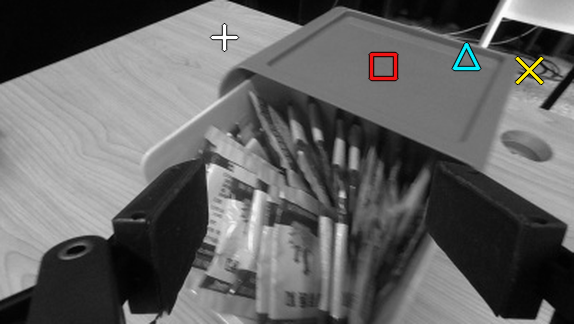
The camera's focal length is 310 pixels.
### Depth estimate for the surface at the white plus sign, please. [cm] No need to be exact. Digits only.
49

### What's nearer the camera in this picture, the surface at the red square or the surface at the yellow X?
surface at the red square

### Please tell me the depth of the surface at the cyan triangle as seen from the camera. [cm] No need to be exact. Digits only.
21

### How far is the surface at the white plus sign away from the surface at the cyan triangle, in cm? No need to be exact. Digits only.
38

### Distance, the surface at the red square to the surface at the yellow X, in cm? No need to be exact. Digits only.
193

